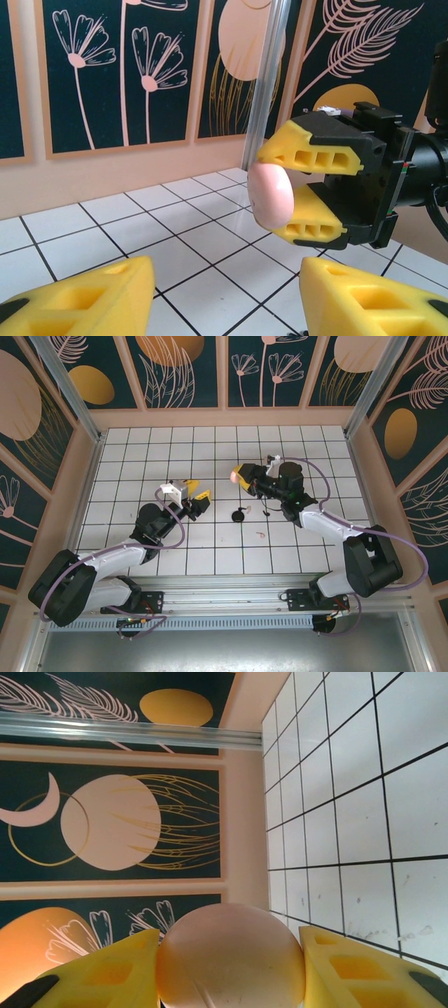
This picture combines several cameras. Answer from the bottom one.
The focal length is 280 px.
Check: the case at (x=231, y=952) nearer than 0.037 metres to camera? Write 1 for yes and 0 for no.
0
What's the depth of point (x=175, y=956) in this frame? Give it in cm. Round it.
8 centimetres
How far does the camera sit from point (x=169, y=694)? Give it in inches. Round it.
25 inches
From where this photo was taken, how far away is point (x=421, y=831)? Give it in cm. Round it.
27 centimetres
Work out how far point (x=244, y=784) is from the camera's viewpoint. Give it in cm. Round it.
80 centimetres
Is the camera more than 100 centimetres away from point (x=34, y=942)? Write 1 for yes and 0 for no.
0
